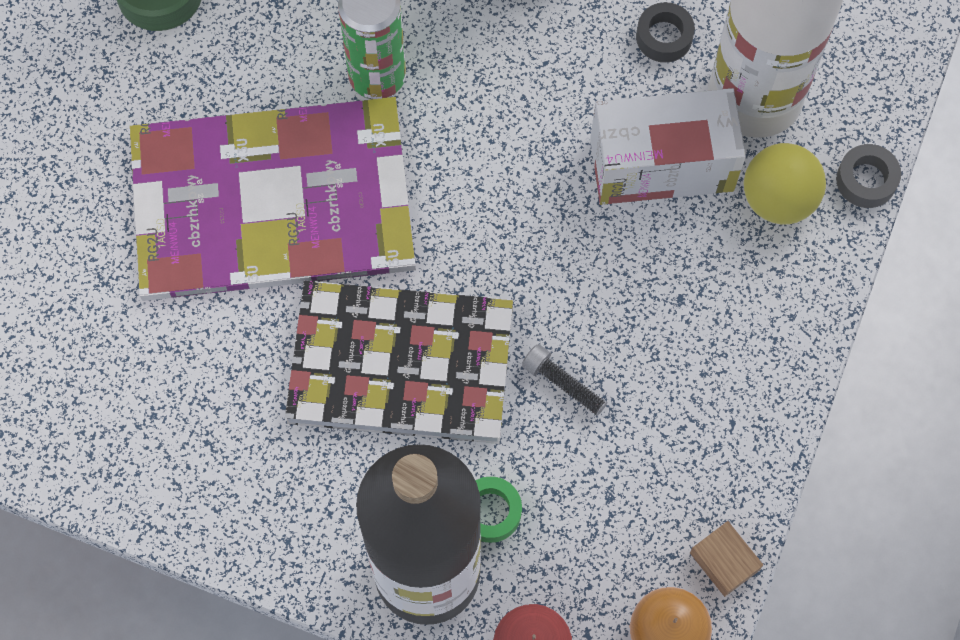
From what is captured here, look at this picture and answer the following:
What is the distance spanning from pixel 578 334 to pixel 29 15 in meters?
0.594

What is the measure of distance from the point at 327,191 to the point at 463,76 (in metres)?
0.171

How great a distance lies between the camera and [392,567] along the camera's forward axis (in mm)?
1262

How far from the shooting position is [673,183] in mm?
1553

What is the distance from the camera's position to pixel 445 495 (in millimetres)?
1207

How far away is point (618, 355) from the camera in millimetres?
1533

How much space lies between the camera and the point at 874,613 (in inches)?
83.32

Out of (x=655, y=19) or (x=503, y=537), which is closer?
(x=503, y=537)

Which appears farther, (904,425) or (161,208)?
(904,425)

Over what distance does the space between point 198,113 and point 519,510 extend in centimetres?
47.3

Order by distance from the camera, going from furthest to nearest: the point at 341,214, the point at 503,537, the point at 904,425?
the point at 904,425, the point at 341,214, the point at 503,537

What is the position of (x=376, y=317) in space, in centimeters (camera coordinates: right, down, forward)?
(-8.9, -0.2, 152.5)

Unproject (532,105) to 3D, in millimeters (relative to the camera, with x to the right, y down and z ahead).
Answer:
(48, -196, 1615)

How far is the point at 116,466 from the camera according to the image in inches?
59.03

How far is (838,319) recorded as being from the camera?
1.545 m

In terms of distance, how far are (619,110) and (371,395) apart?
1.068ft

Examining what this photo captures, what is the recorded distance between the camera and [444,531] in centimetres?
122.0
